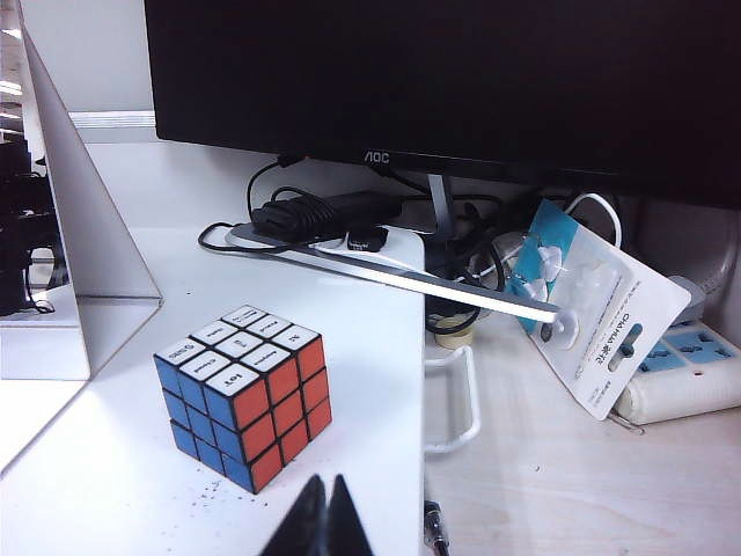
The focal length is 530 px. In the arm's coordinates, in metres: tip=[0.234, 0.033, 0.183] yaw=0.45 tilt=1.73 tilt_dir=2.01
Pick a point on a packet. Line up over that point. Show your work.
Packet: at (591, 306)
Going straight down, the gripper lands: below the picture
Gap right in the picture ≈ 0.152 m
Gap up in the picture ≈ 0.270 m
Picture right, in the arm's axes = (cos(yaw), sin(yaw)) = (cos(0.45), sin(0.45)) = (0.900, 0.435)
Picture up, in the arm's axes = (-sin(yaw), cos(yaw)) = (-0.435, 0.900)
Move = gap right × picture right + gap up × picture up = 0.152 × (0.900, 0.435) + 0.270 × (-0.435, 0.900) = (0.019, 0.309) m
Target = tip + move = (0.234, 0.033) + (0.019, 0.309) = (0.253, 0.342) m
Distance to move = √(0.019² + 0.309²) = 0.310 m
Lined up already (within 0.02 m)? 0.310 ≥ 0.02, so no
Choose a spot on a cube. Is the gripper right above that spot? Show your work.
Cube: at (244, 395)
Going straight down, the gripper lands: below the picture
Gap right in the picture ≈ -0.051 m
Gap up in the picture ≈ 0.109 m
Picture right, in the arm's axes = (cos(yaw), sin(yaw)) = (cos(0.45), sin(0.45)) = (0.900, 0.435)
Picture up, in the arm's axes = (-sin(yaw), cos(yaw)) = (-0.435, 0.900)
Move = gap right × picture right + gap up × picture up = -0.051 × (0.900, 0.435) + 0.109 × (-0.435, 0.900) = (-0.093, 0.076) m
Target = tip + move = (0.234, 0.033) + (-0.093, 0.076) = (0.141, 0.109) m
Distance to move = √((-0.093)² + 0.076²) = 0.120 m
Lined up (within 0.02 m)? 0.120 ≥ 0.02, so no
